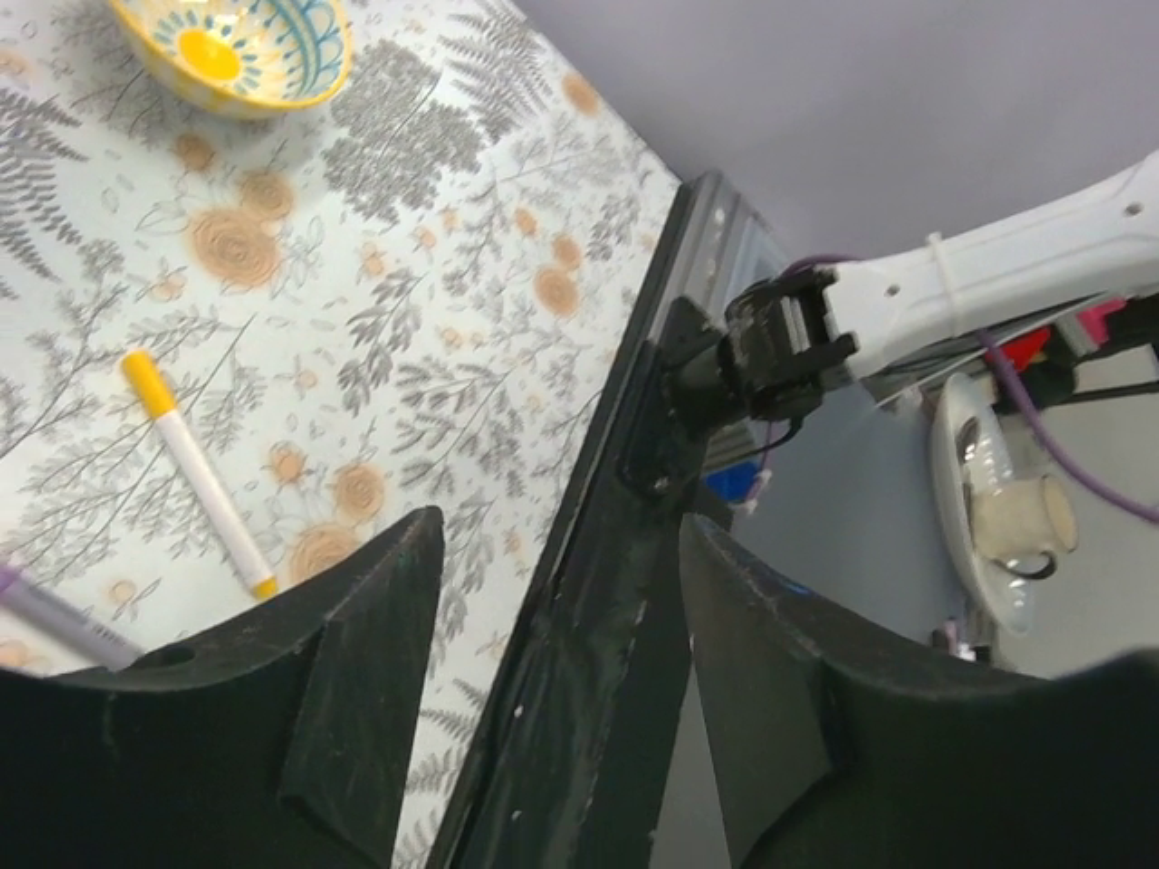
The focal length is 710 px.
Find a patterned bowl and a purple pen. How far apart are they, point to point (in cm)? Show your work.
Patterned bowl: at (243, 58), depth: about 39.3 cm
Purple pen: at (38, 598), depth: about 26.3 cm
Gap in the image plane: about 27.3 cm
Depth gap = 39.3 - 26.3 = 13.0 cm
Straight-line distance = sqrt(gap in the image plane^2 + depth gap^2) = sqrt(27.3^2 + 13.0^2) = 30.2 cm
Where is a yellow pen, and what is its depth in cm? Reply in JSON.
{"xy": [158, 402], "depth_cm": 31.1}
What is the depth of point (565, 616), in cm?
42.8
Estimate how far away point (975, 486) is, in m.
0.856
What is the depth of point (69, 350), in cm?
30.3
